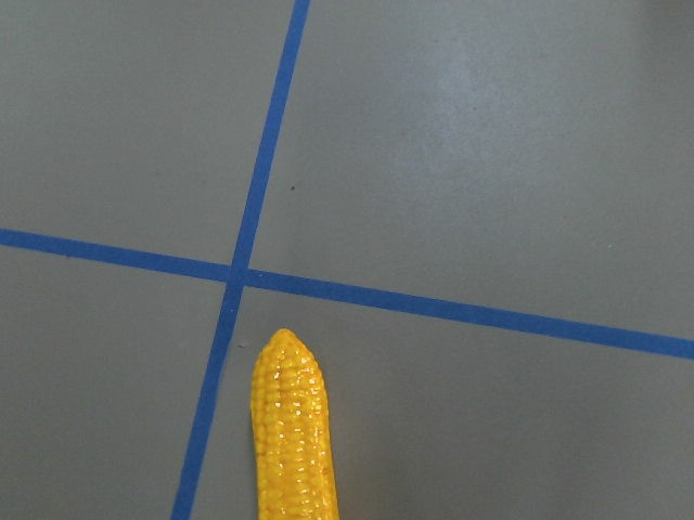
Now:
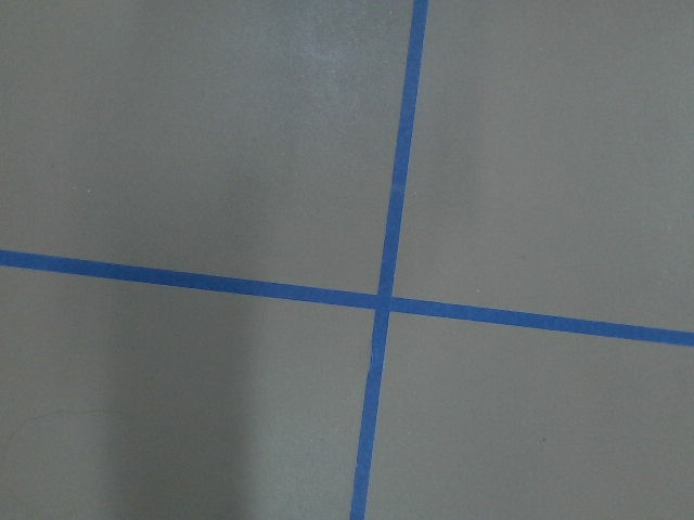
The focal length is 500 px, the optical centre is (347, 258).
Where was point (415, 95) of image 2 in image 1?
out of view
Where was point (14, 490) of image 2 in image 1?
out of view
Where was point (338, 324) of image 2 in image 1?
out of view
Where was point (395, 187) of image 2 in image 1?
out of view
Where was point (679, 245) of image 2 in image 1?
out of view
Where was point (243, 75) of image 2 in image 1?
out of view
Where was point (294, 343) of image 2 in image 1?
out of view
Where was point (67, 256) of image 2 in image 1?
[589, 322]
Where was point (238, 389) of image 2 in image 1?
out of view
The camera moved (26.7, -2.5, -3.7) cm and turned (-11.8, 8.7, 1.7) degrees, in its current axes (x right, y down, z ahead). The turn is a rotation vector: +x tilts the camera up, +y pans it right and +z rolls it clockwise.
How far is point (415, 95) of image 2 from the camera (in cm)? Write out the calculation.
Same point in image 1: out of view, so can't triangulate
Estimated depth ≈ 34.3 cm
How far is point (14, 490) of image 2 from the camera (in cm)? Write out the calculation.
Same point in image 1: out of view, so can't triangulate
Estimated depth ≈ 31.6 cm
